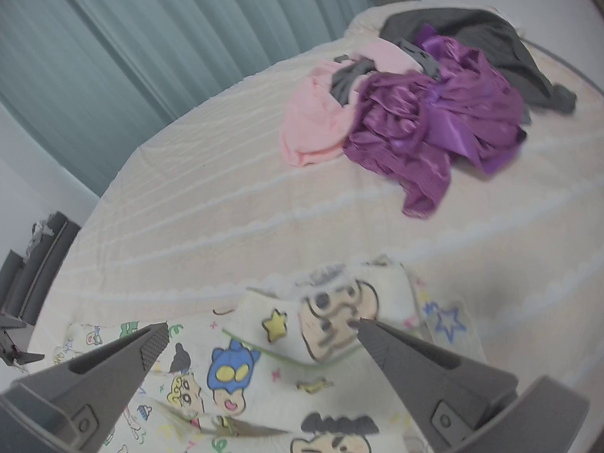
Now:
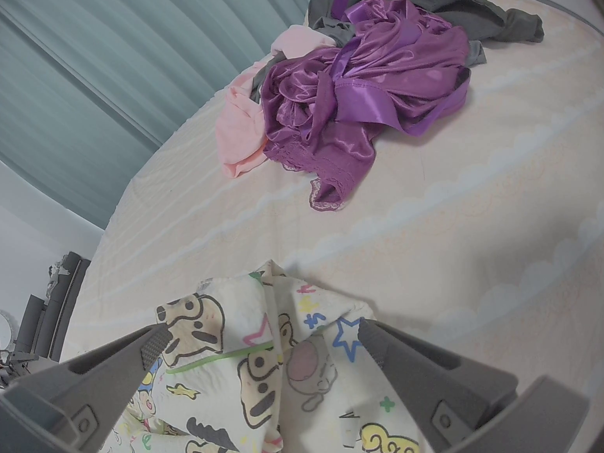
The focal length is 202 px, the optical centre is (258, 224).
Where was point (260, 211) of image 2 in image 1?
[343, 206]
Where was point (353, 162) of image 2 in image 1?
[436, 181]
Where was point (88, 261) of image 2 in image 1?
[76, 224]
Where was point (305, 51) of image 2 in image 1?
[399, 69]
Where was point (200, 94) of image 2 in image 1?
[224, 74]
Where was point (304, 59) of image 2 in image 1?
[403, 78]
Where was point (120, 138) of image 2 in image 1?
[134, 103]
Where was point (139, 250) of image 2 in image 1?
[161, 222]
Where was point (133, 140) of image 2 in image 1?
[146, 107]
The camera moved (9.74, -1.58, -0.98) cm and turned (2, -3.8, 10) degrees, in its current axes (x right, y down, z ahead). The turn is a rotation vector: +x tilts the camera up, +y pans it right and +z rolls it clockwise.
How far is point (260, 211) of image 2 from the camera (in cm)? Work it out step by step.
Same point in image 1: (343, 206)
Lens distortion: small
Without the rotation = (343, 206) rotated by (-2, 3.8, -10) degrees = (355, 197)
Shift in x = 355 - 260 = 95 px
Pixels from centre = 355 - 258 = 97 px
Depth = (focal length * move right - pixels from centre * move ahead) / shift = (202 * 9.74 - 97 * (-0.98)) / 95 = (1967.48 - (-95.06)) / 95 = 2062.54 / 95 = 21.7 cm
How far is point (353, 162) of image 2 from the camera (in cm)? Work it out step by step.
Same point in image 1: (436, 181)
Lens distortion: too large to triangulate
Depth: about 15.5 cm
